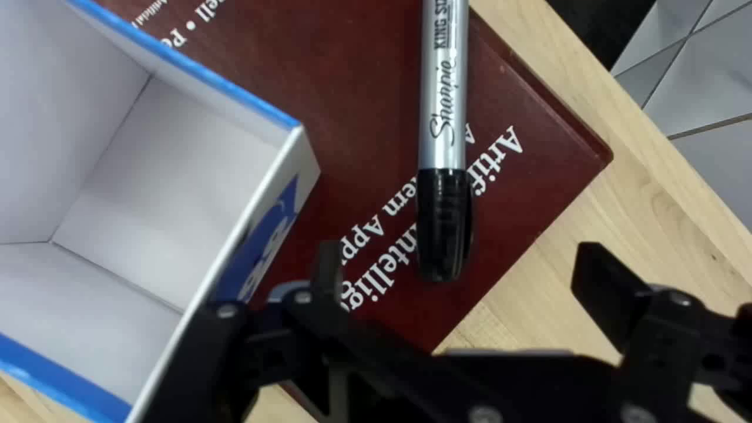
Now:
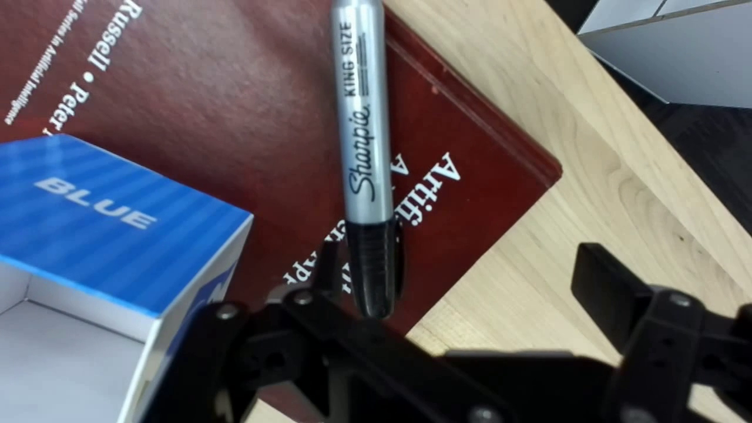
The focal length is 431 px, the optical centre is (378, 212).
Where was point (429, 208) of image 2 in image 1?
[492, 178]
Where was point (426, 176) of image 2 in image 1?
[491, 147]
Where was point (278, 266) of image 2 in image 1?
[338, 227]
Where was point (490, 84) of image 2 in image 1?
hidden
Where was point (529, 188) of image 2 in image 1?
[583, 167]
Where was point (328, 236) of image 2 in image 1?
[391, 199]
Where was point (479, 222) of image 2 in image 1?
[540, 197]
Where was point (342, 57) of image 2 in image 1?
[435, 16]
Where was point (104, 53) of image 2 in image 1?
[212, 7]
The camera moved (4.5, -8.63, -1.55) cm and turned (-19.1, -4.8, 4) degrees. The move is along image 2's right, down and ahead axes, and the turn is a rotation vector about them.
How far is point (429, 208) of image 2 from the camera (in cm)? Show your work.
Same point in image 1: (492, 178)
Lens distortion: small
With the camera's turn undone = (492, 178) rotated by (19.1, 4.8, -4) degrees = (536, 10)
Parallax in y = 10 - 208 = -198 px
Pixels from centre = 10 - 212 = -202 px
Depth = (focal length * move down - pixels from centre * move ahead) / parallax = (431 * (-8.63) - (-202) * (-1.55)) / (-198) = (-3719.53 - 313.1) / (-198) = -4032.63 / (-198) = 20.4 cm
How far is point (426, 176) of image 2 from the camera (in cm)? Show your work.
Same point in image 1: (491, 147)
Lens distortion: small
With the camera's turn undone = (491, 147) rotated by (19.1, 4.8, -4) degrees = (536, -29)
Parallax in y = -29 - 176 = -205 px
Pixels from centre = -29 - 212 = -241 px
Depth = (focal length * move down - pixels from centre * move ahead) / parallax = (431 * (-8.63) - (-241) * (-1.55)) / (-205) = (-3719.53 - 373.55) / (-205) = -4093.08 / (-205) = 20.0 cm
